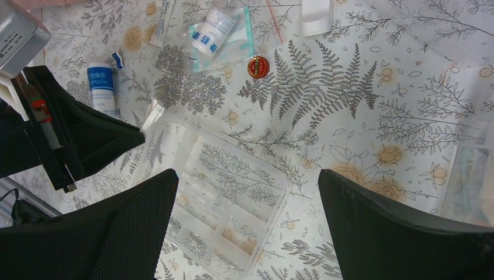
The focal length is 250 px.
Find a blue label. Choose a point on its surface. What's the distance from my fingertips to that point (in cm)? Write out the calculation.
Where the fingertips would meet: at (248, 174), depth ~ 14.9 cm
Blue label: at (100, 78), depth ~ 37.4 cm
Forward = object depth - fingertip depth = 37.4 - 14.9 = 22.5 cm
Right of the fingertips ~ -22.2 cm
Down from the fingertips ~ -11.5 cm
Total distance = sqrt(forward**2 + right**2 + down**2) = sqrt(22.5**2 + (-22.2)**2 + (-11.5)**2) = 33.6 cm
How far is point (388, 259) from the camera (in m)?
0.077
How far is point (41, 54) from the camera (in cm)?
47.6
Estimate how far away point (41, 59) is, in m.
0.475
